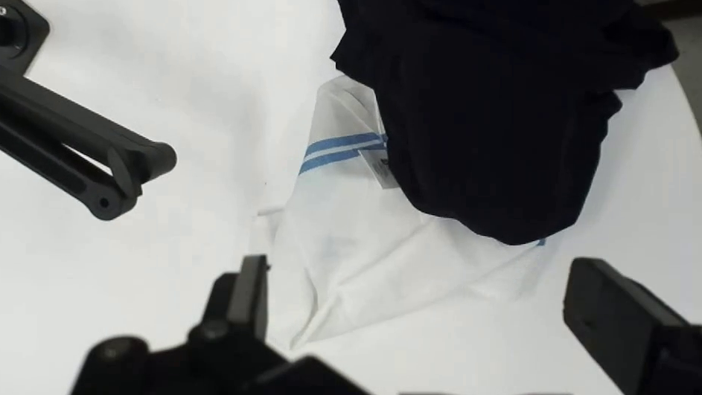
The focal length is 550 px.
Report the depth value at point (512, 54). That's 0.450 metres.
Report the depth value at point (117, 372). That's 0.097 metres.
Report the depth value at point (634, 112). That's 0.555 metres.
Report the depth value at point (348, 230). That's 0.603 metres.
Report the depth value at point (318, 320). That's 0.624 metres.
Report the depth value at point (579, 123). That's 0.492 metres.
